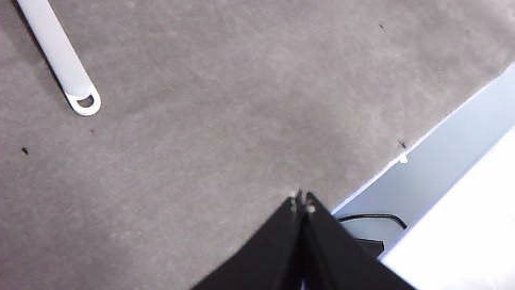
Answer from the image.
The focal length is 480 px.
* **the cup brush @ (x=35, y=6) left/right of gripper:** Left
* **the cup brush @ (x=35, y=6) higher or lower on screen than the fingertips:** Higher
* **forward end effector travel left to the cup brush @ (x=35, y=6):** 23.5cm
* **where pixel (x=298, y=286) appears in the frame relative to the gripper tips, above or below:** Below
